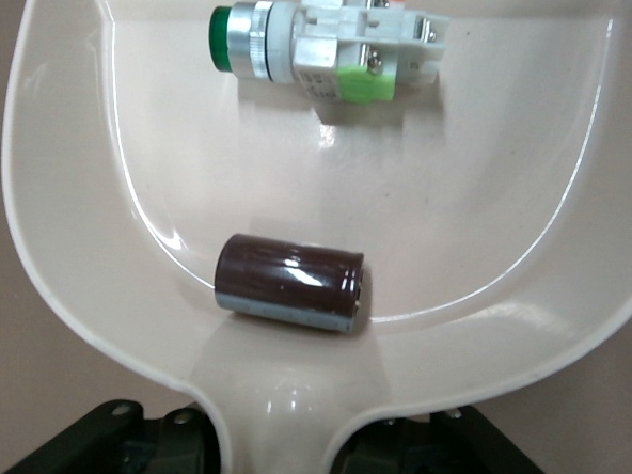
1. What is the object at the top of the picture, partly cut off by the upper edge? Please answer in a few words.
A push-button switch
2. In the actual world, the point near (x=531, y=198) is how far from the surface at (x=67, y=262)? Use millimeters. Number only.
171
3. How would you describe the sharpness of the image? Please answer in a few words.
Slightly soft and grainy
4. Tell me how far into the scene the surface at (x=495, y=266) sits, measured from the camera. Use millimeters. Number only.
157
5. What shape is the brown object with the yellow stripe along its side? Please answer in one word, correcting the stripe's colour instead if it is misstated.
Grey
